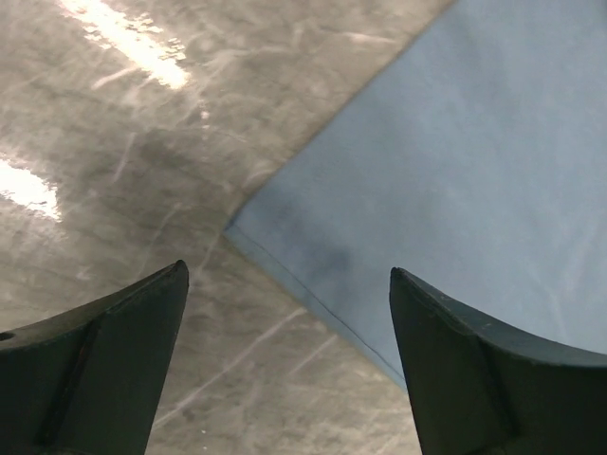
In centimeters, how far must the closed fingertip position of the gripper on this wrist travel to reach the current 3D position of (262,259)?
2.9

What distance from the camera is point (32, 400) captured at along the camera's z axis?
6.6cm

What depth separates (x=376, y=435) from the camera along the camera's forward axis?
0.241 metres

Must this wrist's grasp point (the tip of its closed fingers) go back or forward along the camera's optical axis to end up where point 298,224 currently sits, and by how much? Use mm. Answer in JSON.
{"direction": "forward", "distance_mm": 27}

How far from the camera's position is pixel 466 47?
0.607 feet

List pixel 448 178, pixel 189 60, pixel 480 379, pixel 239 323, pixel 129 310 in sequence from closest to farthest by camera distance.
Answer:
1. pixel 480 379
2. pixel 129 310
3. pixel 189 60
4. pixel 239 323
5. pixel 448 178

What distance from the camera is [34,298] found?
5.60 inches

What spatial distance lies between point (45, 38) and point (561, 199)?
11.48 inches

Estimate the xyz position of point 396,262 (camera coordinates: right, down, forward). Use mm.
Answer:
(53, 18, 207)

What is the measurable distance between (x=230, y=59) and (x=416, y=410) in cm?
14.2

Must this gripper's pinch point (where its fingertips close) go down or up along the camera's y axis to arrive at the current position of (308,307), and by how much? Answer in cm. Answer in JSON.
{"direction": "down", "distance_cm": 2.3}

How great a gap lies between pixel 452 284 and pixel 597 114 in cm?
14.6

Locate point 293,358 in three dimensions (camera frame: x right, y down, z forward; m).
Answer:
(-0.005, 0.069, 0.198)

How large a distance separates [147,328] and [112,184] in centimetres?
6.1

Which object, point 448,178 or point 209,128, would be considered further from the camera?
point 448,178

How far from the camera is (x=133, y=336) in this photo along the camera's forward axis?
0.103m

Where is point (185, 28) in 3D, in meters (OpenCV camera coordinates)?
(-0.043, -0.074, 0.136)

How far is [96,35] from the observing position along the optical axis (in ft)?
0.416

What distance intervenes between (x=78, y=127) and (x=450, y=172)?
177 mm

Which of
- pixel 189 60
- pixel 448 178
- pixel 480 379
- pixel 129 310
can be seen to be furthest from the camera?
pixel 448 178

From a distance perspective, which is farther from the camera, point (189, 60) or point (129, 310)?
point (189, 60)

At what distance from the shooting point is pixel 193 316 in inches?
6.66

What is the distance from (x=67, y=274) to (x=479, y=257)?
0.724 feet

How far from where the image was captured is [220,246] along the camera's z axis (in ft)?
0.541

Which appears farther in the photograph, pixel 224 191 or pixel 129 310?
pixel 224 191

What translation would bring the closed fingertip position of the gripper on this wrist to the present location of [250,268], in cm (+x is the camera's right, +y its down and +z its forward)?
(-1.8, 0.0, 2.4)

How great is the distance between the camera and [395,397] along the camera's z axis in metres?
0.238
